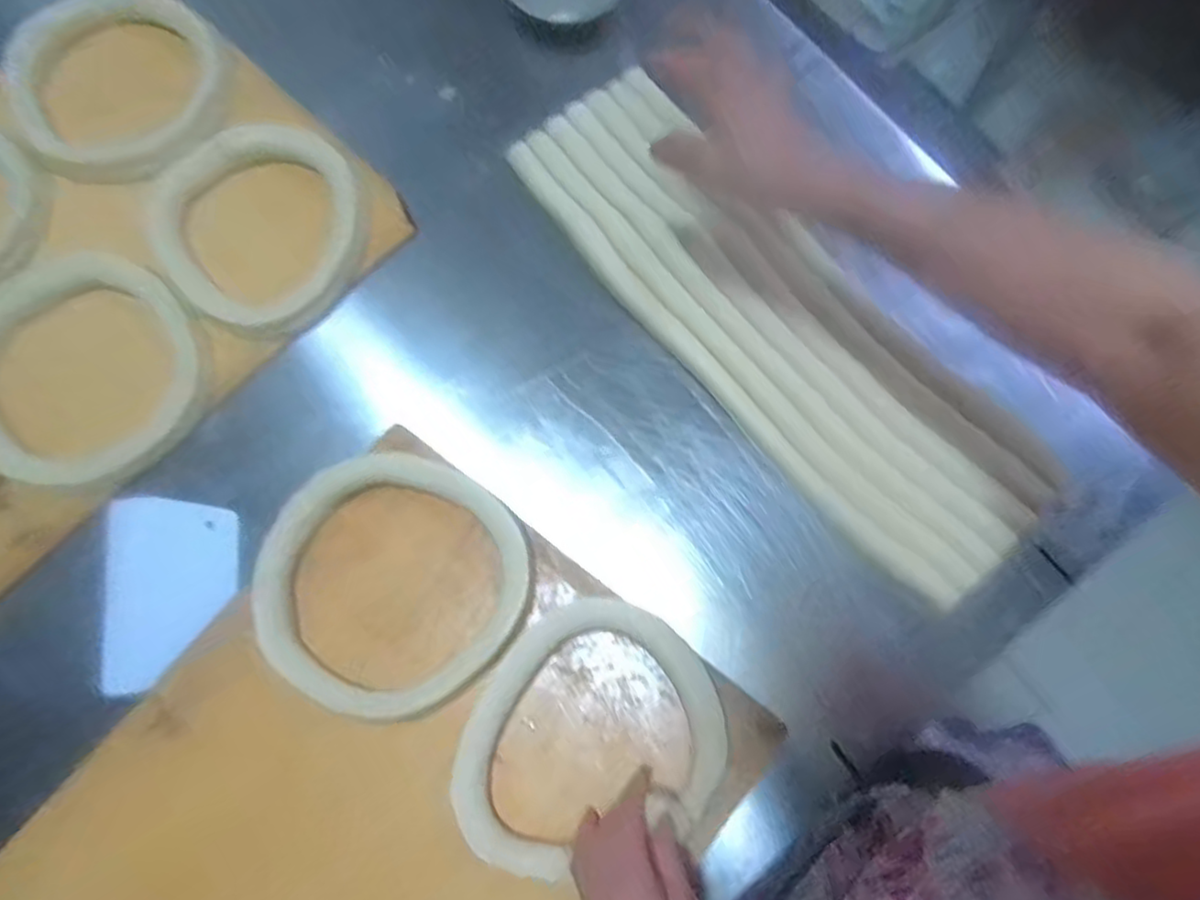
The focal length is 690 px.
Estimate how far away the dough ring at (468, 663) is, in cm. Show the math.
Edges: (248, 588), (532, 588)
Actual size ≈ 23.3 cm
Size in the image = 532 - 248 = 284 px
Distance from the camera = focal length × actual size / size in the image = 690 × 23.3 / 284 = 56.6 cm
